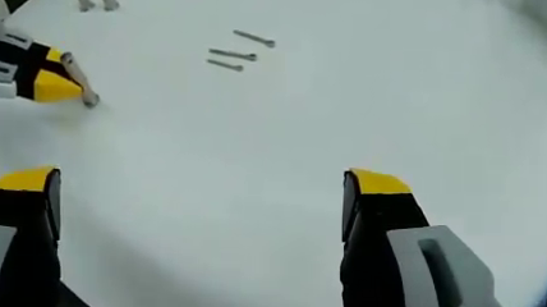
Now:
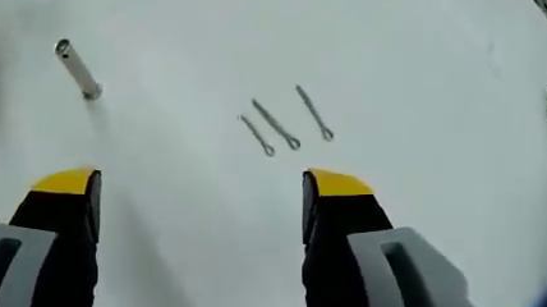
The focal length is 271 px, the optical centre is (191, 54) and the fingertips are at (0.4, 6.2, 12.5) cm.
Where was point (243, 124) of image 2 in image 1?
[210, 64]
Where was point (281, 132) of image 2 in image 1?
[239, 56]
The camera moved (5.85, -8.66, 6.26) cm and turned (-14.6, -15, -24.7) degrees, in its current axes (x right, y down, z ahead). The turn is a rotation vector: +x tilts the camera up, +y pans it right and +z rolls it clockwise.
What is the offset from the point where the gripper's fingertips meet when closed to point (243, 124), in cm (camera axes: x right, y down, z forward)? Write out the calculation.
Same point in image 1: (210, 64)
Lens distortion: small
Without the rotation = (210, 64) rotated by (14.6, 15, 24.7) degrees = (292, 18)
Parallax in y = 18 - 124 = -106 px
Pixels from centre = 18 - 54 = -36 px
Depth = (focal length · move down - pixels from centre · move ahead) / parallax = (271 · (-8.66) - (-36) · 6.26) / (-106) = (-2346.86 - (-225.36)) / (-106) = -2121.5 / (-106) = 20.0 cm
Right of the camera ≈ 4.0 cm
Down from the camera ≈ 5.4 cm
Offset = (right, down, depth) - fingertips = (4.0, 5.4, 20.0) - (0.4, 6.2, 12.5) = (3.6, -0.8, 7.5) cm
Would the fingertips close on that exact spot? no
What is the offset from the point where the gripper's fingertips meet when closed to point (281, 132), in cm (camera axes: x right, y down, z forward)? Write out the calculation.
Same point in image 1: (239, 56)
Lens distortion: small
Without the rotation = (239, 56) rotated by (14.6, 15, 24.7) degrees = (327, 23)
Parallax in y = 23 - 132 = -109 px
Pixels from centre = 23 - 54 = -31 px
Depth = (focal length · move down - pixels from centre · move ahead) / parallax = (271 · (-8.66) - (-31) · 6.26) / (-109) = (-2346.86 - (-194.06)) / (-109) = -2152.8 / (-109) = 19.8 cm
Right of the camera ≈ 7.1 cm
Down from the camera ≈ 6.1 cm
Offset = (right, down, depth) - fingertips = (7.1, 6.1, 19.8) - (0.4, 6.2, 12.5) = (6.7, -0.1, 7.3) cm
Would the fingertips close on that exact spot? no
